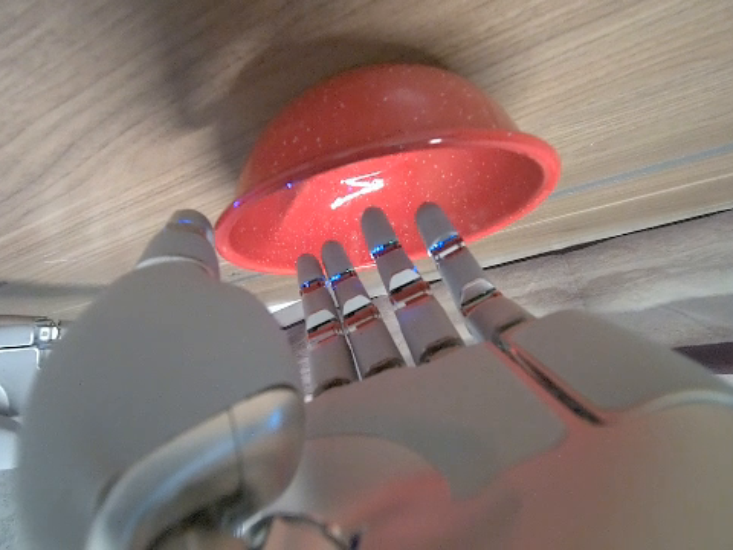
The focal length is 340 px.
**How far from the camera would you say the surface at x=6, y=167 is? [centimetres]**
14.3cm

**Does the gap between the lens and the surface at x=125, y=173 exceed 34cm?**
No

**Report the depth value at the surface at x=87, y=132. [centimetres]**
13.6cm

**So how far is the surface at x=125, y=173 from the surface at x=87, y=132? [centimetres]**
3.3cm

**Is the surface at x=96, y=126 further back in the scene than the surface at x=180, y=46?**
Yes

